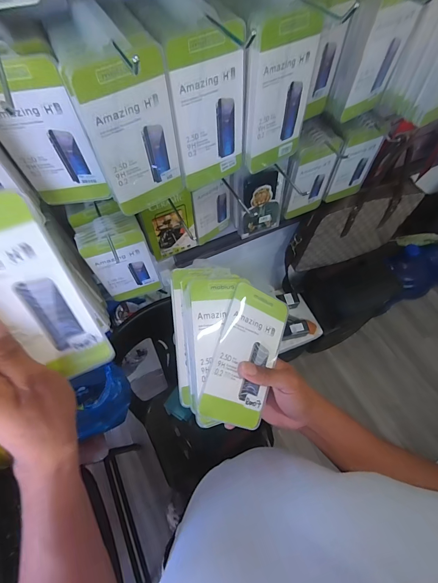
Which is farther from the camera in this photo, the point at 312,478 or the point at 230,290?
the point at 230,290

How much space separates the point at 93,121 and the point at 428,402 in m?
1.649

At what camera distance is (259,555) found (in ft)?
0.696

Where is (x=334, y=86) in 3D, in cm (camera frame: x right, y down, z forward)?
(17.4, -30.8, 44.8)

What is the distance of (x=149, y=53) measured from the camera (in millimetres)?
265

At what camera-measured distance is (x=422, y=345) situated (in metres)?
1.470

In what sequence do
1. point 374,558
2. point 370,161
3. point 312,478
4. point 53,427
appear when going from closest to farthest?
point 374,558
point 53,427
point 312,478
point 370,161

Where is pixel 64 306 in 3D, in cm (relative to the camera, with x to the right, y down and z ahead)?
(-12.9, 1.3, 25.0)

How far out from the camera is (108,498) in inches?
35.61

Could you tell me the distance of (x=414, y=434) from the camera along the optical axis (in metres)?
1.294

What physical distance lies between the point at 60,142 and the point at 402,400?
1570 mm

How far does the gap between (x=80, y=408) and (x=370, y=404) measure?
1.253 metres

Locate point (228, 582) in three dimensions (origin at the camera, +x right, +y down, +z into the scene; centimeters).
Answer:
(0.6, 19.4, 19.9)

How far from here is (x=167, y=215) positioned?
502mm

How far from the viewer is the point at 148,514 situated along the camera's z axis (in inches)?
46.04

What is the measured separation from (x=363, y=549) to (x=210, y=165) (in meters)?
0.401

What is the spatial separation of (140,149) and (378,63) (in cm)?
35.1

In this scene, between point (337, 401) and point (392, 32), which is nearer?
point (392, 32)

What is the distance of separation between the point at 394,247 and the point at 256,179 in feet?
3.316

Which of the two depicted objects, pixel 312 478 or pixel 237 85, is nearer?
pixel 312 478

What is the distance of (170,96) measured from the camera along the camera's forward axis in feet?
0.997

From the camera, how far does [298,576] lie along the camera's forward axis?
187mm

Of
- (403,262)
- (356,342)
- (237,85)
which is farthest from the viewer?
(356,342)
